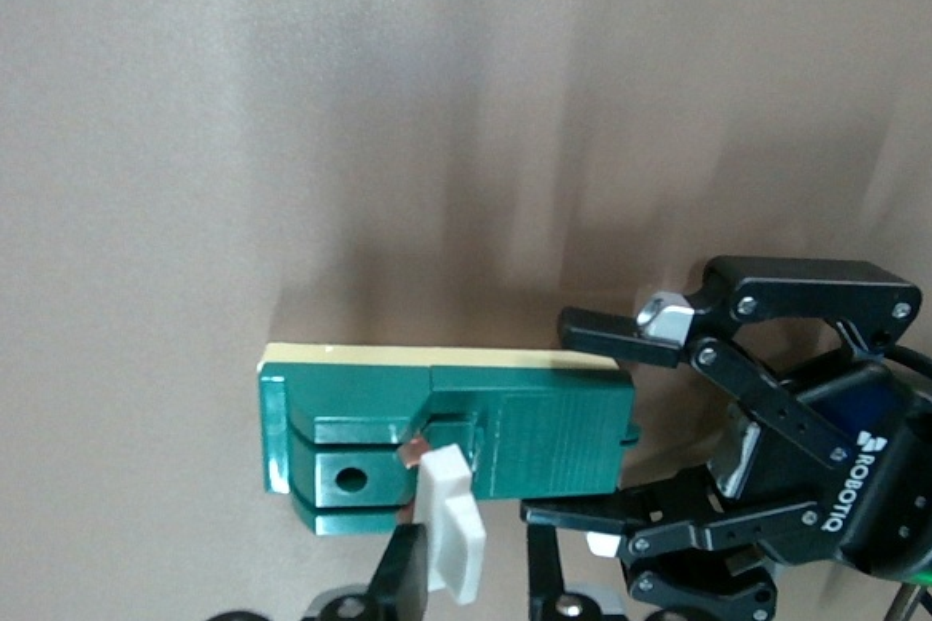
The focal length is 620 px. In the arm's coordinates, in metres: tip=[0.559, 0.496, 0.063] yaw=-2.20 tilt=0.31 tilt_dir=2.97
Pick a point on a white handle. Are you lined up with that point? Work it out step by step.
White handle: at (450, 521)
Where the gripper would land: (474, 567)
Error right in the picture ≈ -0.006 m
Error up in the picture ≈ 0.019 m
Picture right, in the arm's axes = (cos(yaw), sin(yaw)) = (cos(-2.20), sin(-2.20)) = (-0.589, -0.808)
Picture up, in the arm's axes = (-sin(yaw), cos(yaw)) = (0.808, -0.589)
Move = error right × picture right + error up × picture up = -0.006 × (-0.589, -0.808) + 0.019 × (0.808, -0.589) = (0.019, -0.006) m
Target = tip + move = (0.559, 0.496) + (0.019, -0.006) = (0.578, 0.490) m
Length of the move = √(0.019² + (-0.006)²) = 0.01992 m
Lined up (within 0.02 m)? 0.01992 < 0.02, so yes
